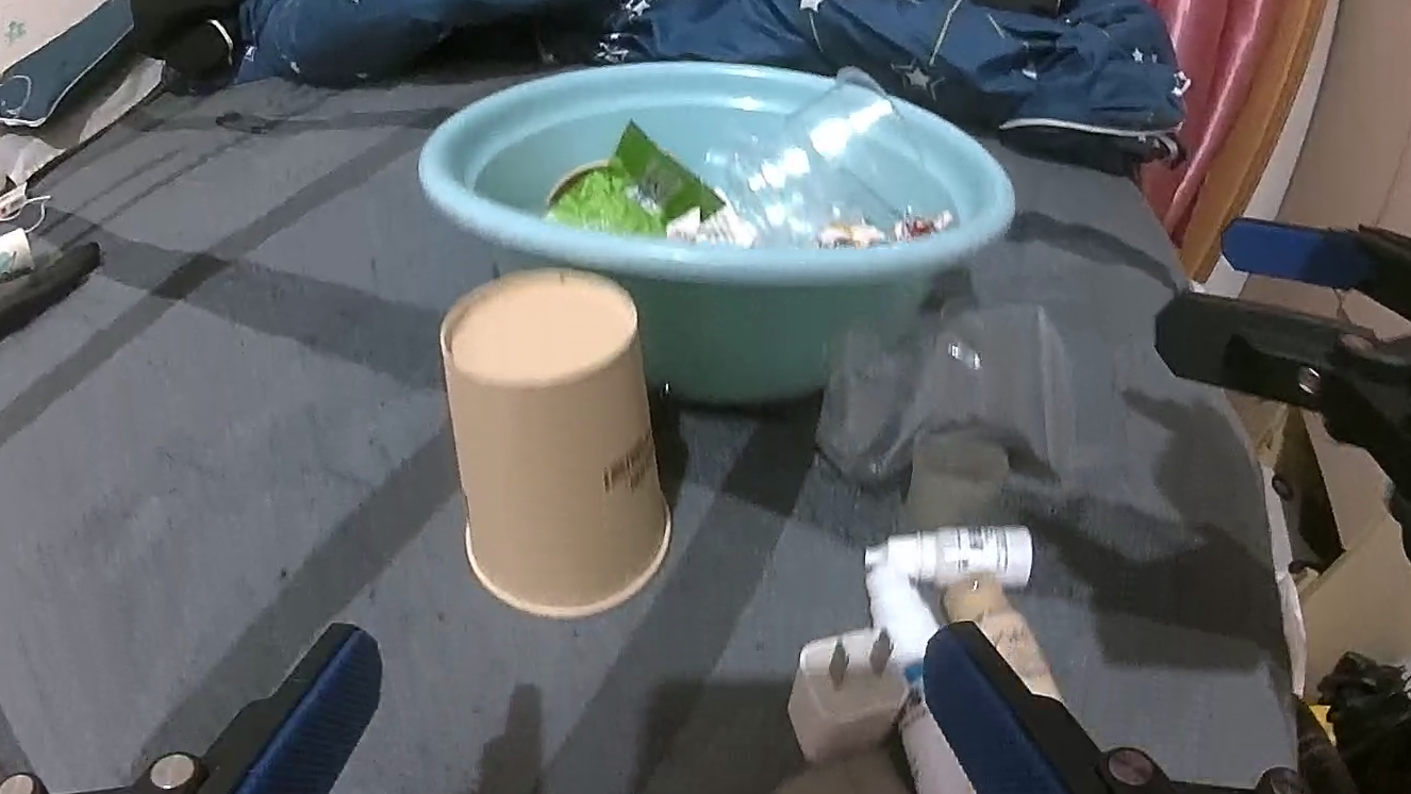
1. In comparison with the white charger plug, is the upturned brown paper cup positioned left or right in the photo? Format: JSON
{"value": "left"}
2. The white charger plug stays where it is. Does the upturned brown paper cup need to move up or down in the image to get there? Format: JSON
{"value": "down"}
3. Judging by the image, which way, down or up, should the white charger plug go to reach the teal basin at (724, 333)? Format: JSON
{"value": "up"}
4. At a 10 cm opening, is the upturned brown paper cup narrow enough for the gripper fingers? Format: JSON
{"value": true}
